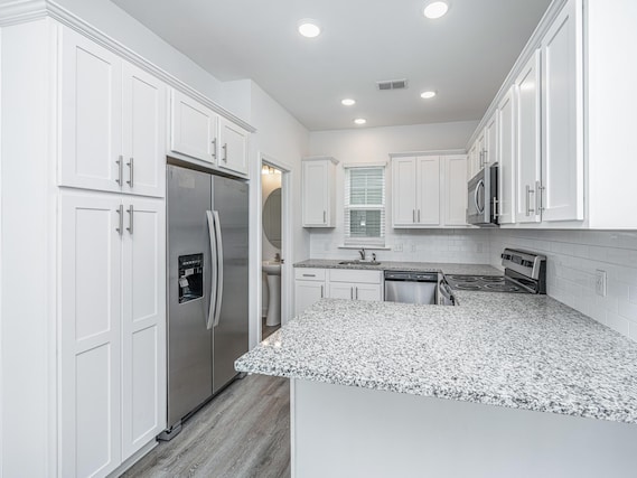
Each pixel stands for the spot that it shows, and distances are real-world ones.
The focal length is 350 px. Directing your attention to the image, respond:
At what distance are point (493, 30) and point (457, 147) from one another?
2.09 metres

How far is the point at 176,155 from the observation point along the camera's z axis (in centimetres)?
225

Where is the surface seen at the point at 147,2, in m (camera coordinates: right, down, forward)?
(-1.06, -1.46, 2.17)

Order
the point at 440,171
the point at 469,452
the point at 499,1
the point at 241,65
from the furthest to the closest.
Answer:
the point at 440,171 > the point at 241,65 > the point at 499,1 > the point at 469,452

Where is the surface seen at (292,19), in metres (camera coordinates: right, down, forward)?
(-0.17, -1.45, 2.31)

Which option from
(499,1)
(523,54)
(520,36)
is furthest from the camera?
(520,36)

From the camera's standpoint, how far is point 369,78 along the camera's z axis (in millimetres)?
3188

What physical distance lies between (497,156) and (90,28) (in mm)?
2402

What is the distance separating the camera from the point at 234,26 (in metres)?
2.40

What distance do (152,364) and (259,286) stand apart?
135cm

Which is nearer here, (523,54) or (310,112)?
(523,54)

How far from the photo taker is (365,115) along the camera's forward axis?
4.20 meters

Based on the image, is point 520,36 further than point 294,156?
No

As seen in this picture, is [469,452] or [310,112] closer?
[469,452]

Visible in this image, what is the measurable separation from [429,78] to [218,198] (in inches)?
85.9

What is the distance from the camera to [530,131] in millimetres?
1625

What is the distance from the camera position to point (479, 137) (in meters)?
3.08

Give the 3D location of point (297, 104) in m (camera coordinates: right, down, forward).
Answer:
(-0.24, -1.50, 3.88)

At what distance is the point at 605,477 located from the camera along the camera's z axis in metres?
1.10

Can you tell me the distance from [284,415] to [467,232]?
3.11 metres

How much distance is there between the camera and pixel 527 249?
109 inches

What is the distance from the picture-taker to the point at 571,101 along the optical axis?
1163 mm

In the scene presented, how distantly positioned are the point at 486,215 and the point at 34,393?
2.67m
